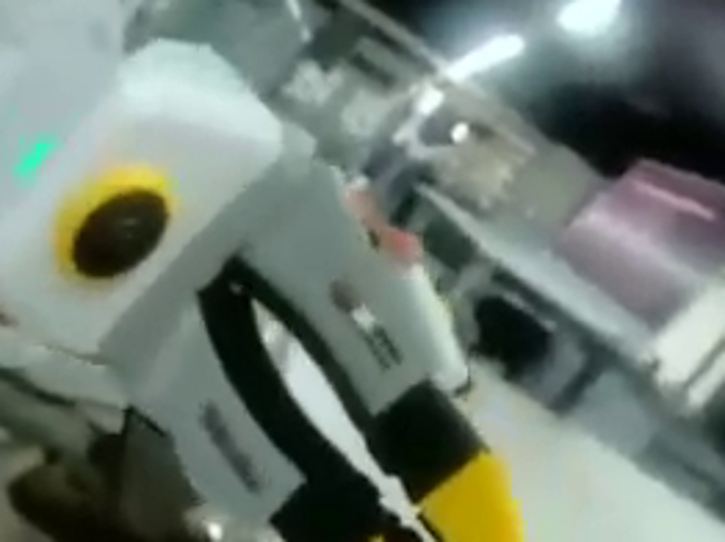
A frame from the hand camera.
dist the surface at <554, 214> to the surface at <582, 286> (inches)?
153.8 inches.
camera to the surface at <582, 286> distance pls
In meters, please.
0.756 meters.
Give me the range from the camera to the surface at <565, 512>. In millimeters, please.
392 millimeters.
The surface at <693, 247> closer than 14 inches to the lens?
No.
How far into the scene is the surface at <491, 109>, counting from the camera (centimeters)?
476.4 centimeters.
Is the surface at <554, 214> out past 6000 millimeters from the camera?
No.
